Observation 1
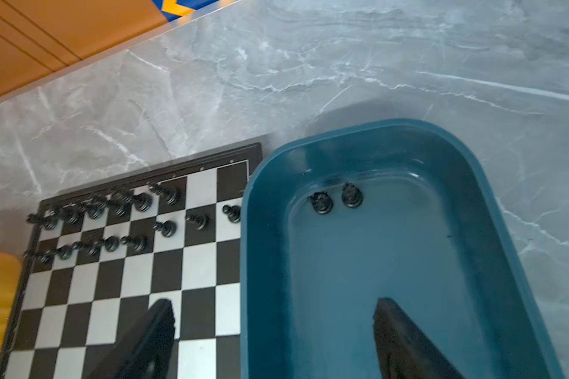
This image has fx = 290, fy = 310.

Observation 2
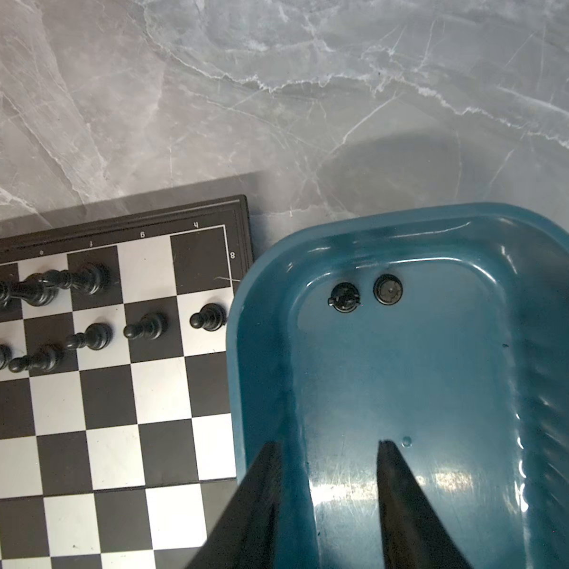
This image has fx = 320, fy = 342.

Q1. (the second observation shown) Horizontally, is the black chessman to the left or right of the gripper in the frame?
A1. left

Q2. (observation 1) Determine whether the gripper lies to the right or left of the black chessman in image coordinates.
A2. right

